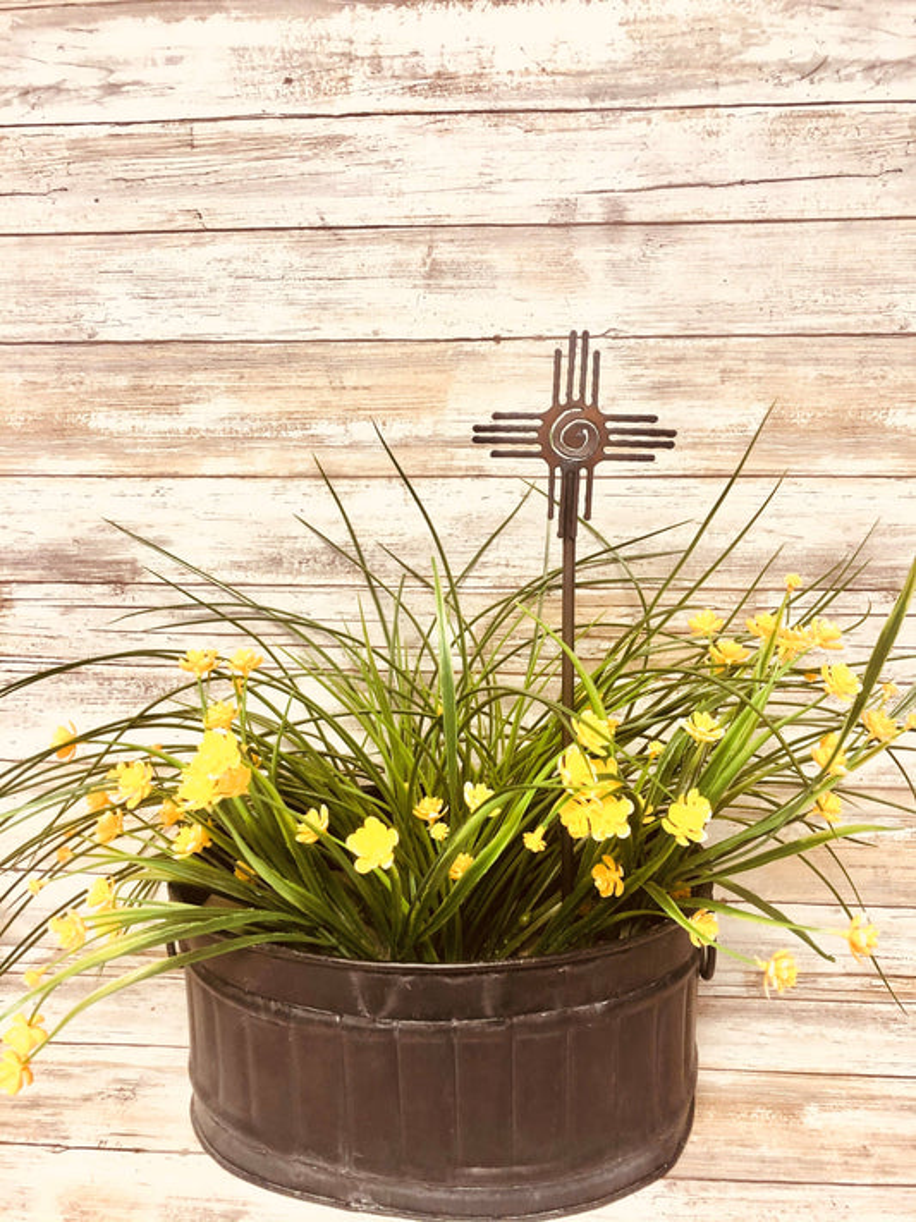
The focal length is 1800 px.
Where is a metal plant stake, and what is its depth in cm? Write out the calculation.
Position in the image: (571, 461)
Endpoints: (566, 889), (576, 337)
Size in the image = sqrt((576 - 566)^2 + (889 - 337)^2) = 552 px
True size: about 31.0 cm
Distance from the camera = focal length * true size / size in the image = 1800 * 31.0 / 552 = 101.1 cm
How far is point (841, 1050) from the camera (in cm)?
129.0
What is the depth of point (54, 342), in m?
1.311
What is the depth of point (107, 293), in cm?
129.8
